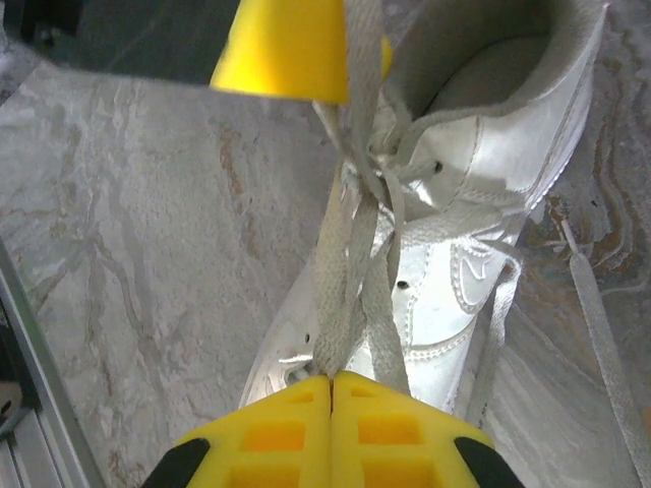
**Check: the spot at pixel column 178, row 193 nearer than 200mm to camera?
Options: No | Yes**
No

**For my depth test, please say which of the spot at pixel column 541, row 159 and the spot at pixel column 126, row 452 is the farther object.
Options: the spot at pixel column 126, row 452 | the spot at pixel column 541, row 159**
the spot at pixel column 126, row 452

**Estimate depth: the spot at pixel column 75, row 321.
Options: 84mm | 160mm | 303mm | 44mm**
303mm

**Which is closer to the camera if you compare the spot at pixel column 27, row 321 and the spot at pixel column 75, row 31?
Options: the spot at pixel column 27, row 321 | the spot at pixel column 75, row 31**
the spot at pixel column 75, row 31

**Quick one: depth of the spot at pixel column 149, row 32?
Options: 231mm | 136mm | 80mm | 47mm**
80mm

